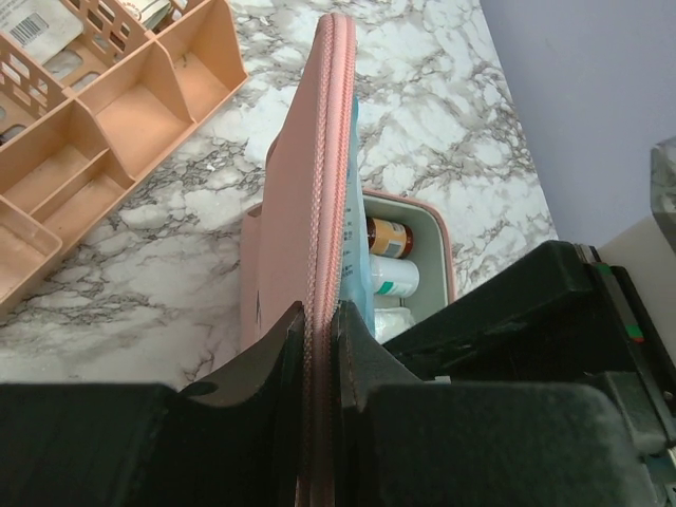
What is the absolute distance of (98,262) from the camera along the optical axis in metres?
0.346

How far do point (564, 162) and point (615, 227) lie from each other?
155 millimetres

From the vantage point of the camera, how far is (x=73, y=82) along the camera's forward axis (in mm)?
352

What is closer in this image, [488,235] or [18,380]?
[18,380]

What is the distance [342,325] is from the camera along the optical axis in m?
0.116

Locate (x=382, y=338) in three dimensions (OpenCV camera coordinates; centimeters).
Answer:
(4.5, 8.7, 45.5)

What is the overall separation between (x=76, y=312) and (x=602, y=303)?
35.9cm

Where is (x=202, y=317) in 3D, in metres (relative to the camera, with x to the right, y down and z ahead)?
(-0.131, 0.055, 0.389)

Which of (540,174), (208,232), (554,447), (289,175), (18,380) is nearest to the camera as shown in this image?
(554,447)

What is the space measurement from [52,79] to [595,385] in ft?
1.115

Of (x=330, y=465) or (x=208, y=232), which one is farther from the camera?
(x=208, y=232)

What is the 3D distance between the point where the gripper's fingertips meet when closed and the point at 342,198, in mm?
42

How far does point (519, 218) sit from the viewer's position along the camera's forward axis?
2.442 feet

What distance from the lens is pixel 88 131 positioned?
30.1cm

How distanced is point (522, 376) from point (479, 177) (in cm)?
57.9

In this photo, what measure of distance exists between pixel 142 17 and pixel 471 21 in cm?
62.1

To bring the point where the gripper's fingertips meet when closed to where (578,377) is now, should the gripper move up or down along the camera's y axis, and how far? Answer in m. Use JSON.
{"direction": "down", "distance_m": 0.022}

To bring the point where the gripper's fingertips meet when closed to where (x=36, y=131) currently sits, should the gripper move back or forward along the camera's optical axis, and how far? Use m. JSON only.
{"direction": "forward", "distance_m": 0.117}

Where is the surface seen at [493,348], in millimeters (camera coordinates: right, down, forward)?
(64, 37, 173)

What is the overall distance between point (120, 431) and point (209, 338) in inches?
14.95

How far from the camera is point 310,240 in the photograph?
0.128 meters

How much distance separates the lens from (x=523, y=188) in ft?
2.521

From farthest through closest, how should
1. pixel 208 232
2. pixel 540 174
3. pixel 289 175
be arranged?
pixel 540 174 > pixel 208 232 > pixel 289 175

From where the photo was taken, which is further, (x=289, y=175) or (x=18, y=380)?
(x=18, y=380)

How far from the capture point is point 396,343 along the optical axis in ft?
0.564

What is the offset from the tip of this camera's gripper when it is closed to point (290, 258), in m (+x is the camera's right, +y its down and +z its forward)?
(-0.012, -0.019, 0.008)

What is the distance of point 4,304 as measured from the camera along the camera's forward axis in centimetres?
25.5
